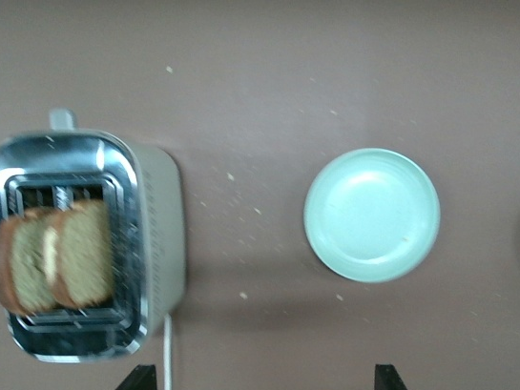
Is the slice at (78, 269) small enough across to fit a 5 centimetres opening? (yes/no)
Answer: no
The slice at (78, 269), length end to end? No need to be exact.
Answer: about 11 centimetres
Need depth of the toaster from the camera. No need to be exact.
Answer: about 37 centimetres
If you measured straight from the toaster at (54, 167) to the slice at (78, 269) with a ruler, what would you get? No need to be exact.
Answer: about 11 centimetres
